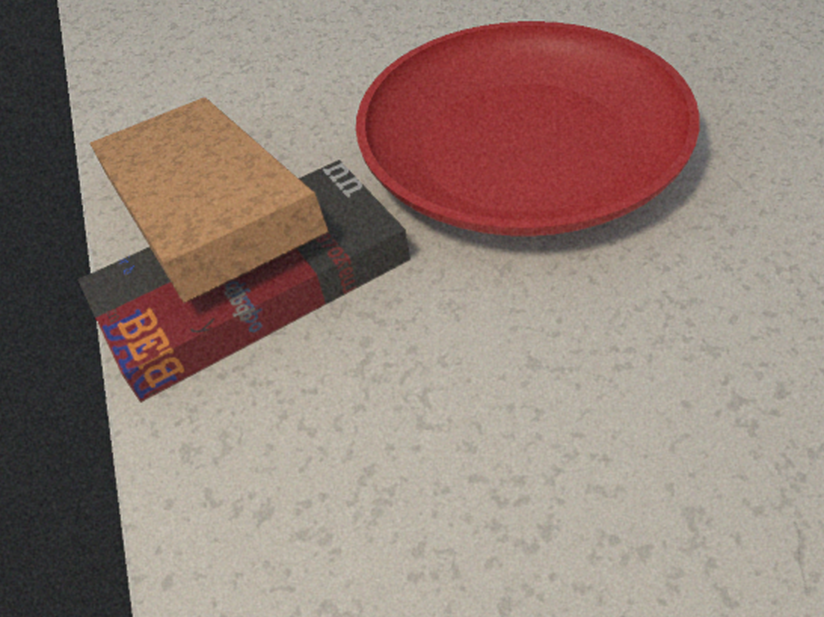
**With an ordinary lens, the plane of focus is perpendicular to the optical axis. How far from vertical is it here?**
50 degrees.

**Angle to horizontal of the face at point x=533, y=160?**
0 degrees.

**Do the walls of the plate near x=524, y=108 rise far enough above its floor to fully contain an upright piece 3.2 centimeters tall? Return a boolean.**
False

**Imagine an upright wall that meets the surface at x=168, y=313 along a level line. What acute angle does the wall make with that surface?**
90 degrees.

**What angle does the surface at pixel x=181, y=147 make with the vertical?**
78 degrees.

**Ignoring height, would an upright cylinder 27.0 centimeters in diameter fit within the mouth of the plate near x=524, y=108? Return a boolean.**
False

